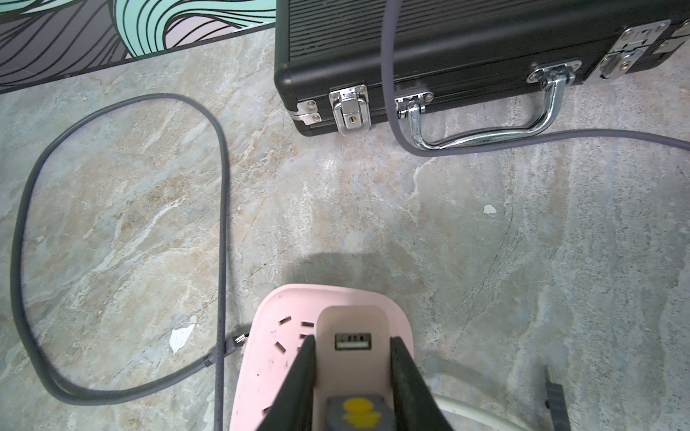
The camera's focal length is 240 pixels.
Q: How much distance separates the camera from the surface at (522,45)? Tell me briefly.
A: Looks like 16.0 cm.
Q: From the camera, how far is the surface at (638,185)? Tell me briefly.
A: Depth: 17.1 cm.
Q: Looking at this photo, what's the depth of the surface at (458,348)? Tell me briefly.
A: It's 15.6 cm away.
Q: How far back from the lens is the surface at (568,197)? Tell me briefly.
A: The camera is 17.6 cm from the surface at (568,197).
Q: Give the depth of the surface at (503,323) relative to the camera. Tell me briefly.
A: It's 15.7 cm away.
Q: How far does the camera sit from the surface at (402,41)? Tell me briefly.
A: It's roughly 16.5 cm from the lens.
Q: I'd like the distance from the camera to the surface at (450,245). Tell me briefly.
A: I'd estimate 17.9 cm.
